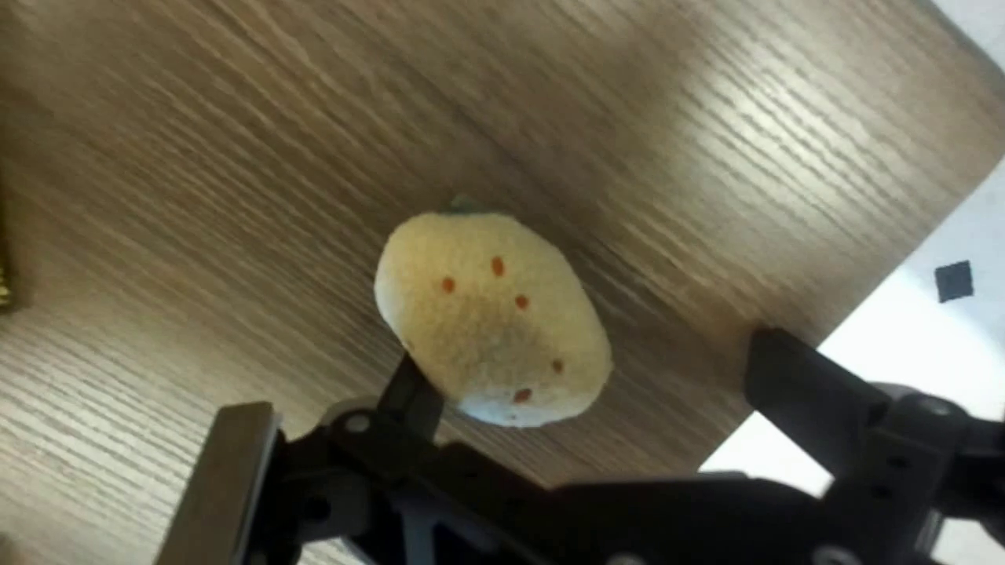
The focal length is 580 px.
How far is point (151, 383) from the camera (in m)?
0.156
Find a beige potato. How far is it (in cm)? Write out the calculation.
Pixel: (494, 314)
Edge pixels: (420, 368), (569, 264)
Apparent span = sqrt((569 - 420)^2 + (368 - 264)^2) = 182 px
Real span ≈ 4.2 cm
Depth = focal length * real span / apparent span = 580 * 4.2 / 182 = 13.4 cm
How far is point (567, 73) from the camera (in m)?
0.135
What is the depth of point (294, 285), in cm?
14.8
